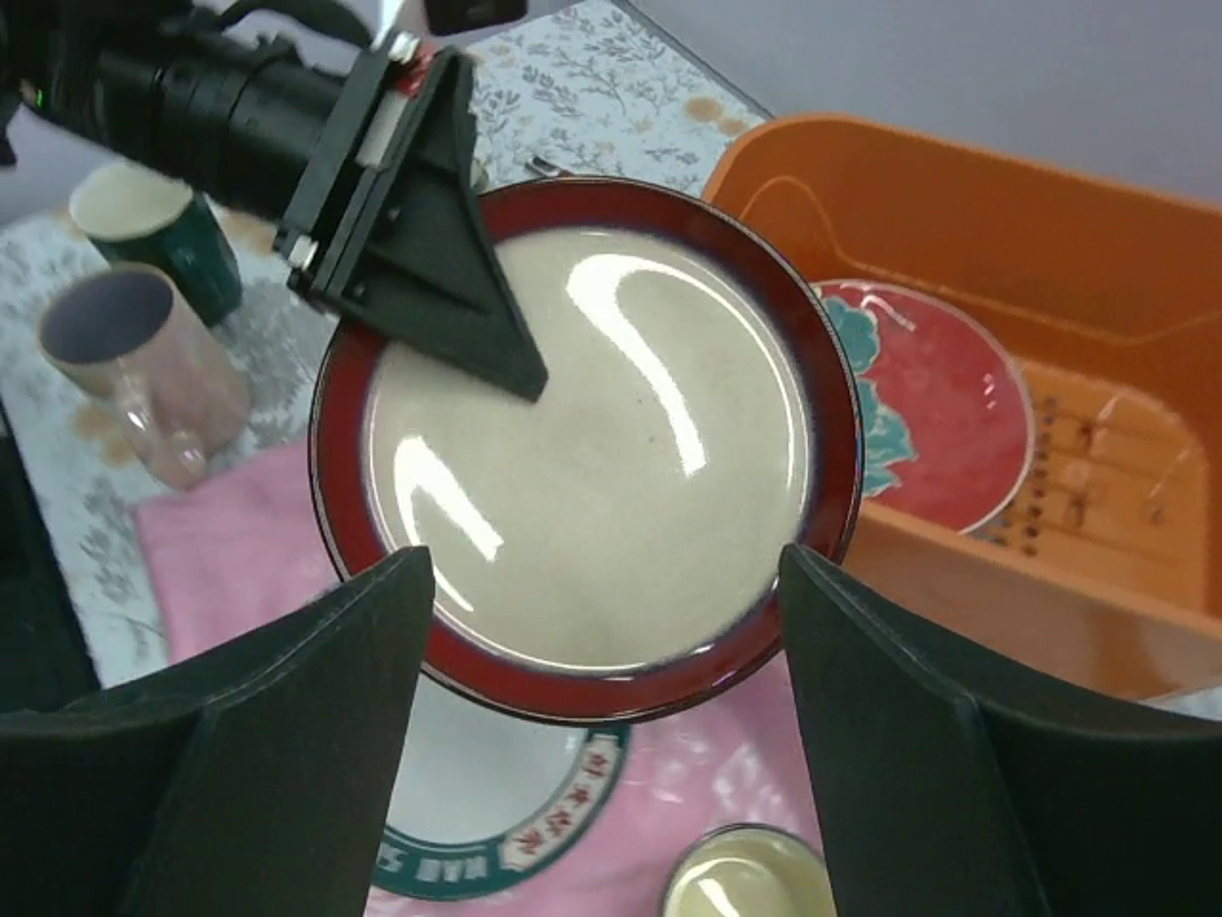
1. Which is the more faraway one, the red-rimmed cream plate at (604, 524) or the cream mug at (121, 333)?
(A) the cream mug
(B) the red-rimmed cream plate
(A) the cream mug
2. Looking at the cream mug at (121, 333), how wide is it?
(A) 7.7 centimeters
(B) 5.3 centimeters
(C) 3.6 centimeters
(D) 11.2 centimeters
(A) 7.7 centimeters
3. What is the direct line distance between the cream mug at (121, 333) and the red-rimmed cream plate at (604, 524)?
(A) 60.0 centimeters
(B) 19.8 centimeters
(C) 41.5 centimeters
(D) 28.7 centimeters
(C) 41.5 centimeters
